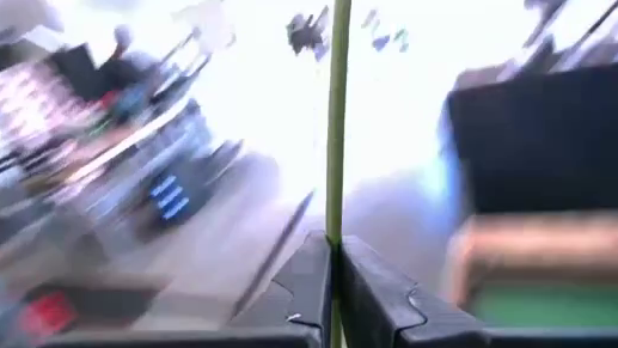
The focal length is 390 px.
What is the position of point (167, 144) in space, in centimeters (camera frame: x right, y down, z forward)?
(-129.4, -27.2, 351.8)

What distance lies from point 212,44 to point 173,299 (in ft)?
9.92

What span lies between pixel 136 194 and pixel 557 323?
3341mm

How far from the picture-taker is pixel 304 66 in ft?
14.68

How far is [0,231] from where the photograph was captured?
3.44 m

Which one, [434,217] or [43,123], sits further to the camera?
[43,123]

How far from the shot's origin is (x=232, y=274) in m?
2.42

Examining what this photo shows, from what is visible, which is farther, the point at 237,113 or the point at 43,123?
the point at 237,113

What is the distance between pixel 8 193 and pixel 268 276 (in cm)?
285.2

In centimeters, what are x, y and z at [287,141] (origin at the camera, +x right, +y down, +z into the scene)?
(-23.2, -33.9, 413.3)

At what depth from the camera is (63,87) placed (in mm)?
3525

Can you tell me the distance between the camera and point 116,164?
316.8 centimetres

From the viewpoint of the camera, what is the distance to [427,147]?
3044mm

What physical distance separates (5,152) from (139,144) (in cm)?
119.0

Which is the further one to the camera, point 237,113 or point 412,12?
point 237,113

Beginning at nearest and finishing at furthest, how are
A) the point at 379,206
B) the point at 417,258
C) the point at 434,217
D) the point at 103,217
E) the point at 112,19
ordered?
1. the point at 417,258
2. the point at 434,217
3. the point at 379,206
4. the point at 103,217
5. the point at 112,19

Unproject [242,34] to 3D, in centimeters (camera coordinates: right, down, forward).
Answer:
(-77.1, -160.3, 446.7)

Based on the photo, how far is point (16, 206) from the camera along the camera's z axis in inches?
138.11

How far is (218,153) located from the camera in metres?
4.34

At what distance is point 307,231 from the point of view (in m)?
2.57

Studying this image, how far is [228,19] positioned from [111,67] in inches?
58.15

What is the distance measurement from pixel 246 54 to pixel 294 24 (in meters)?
0.69

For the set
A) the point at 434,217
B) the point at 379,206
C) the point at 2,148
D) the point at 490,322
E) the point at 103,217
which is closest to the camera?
the point at 490,322
